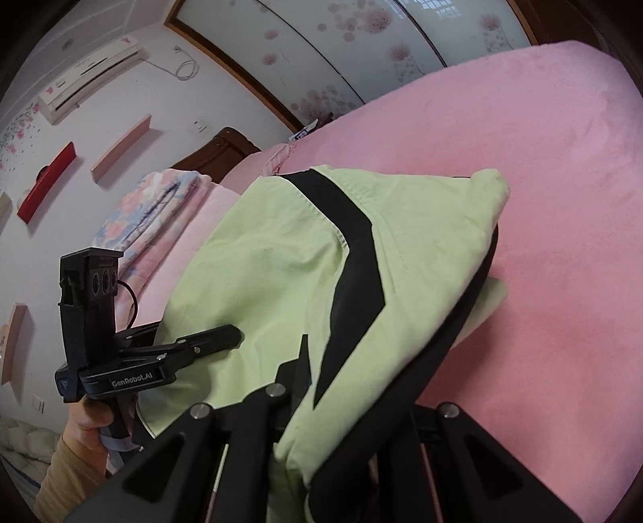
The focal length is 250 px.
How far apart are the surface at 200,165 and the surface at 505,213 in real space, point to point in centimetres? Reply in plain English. About 144.4cm, straight-line.
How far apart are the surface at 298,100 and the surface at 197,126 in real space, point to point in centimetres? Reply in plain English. About 86.3cm, straight-line.
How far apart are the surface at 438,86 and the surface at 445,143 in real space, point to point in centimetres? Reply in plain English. About 43.0cm, straight-line.
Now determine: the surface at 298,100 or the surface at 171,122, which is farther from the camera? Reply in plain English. It would be the surface at 298,100.
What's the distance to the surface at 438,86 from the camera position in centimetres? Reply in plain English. 55.5cm or so.
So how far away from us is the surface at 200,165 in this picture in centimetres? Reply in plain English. Around 119.1cm.
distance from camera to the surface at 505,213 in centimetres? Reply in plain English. The camera is 22.0cm from the surface at 505,213.
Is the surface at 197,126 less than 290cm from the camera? yes
